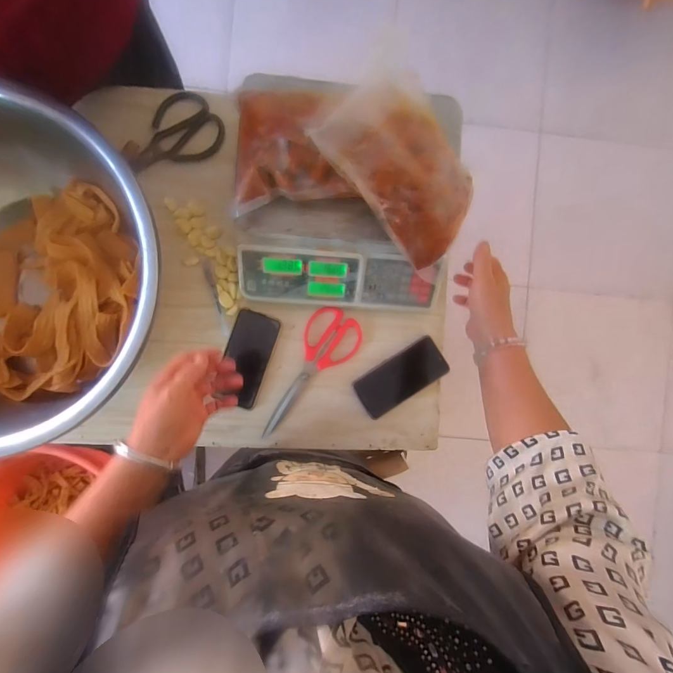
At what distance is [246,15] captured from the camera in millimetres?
1513

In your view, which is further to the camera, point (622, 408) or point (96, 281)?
point (622, 408)

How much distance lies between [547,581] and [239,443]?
0.476 m

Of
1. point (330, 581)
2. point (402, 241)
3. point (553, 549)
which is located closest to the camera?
point (330, 581)

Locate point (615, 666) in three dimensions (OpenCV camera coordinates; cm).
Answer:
(16.2, 19.2, 19.9)

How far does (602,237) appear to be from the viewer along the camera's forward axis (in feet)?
5.041

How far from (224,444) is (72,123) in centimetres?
49.1

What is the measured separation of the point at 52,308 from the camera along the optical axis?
57.2 cm

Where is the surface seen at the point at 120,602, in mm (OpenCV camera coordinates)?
(-119, 146, 184)

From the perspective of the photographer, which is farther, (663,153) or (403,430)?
(663,153)

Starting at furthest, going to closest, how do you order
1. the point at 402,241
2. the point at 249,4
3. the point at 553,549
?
1. the point at 249,4
2. the point at 402,241
3. the point at 553,549

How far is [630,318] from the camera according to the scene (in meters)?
1.567

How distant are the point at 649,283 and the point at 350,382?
162.1 cm

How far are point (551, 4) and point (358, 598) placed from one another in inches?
89.90

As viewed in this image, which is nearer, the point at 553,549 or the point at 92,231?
the point at 553,549

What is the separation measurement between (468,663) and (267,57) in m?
1.954

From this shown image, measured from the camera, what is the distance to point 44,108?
0.434 metres

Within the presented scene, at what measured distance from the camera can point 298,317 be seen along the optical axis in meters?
0.632

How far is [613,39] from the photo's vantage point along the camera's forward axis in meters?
1.584

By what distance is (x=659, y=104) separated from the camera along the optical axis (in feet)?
5.255

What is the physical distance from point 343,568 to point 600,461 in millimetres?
1971

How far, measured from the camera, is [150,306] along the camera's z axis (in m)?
0.446

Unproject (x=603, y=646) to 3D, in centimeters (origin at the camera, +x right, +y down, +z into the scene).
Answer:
(16.2, 18.8, 20.7)
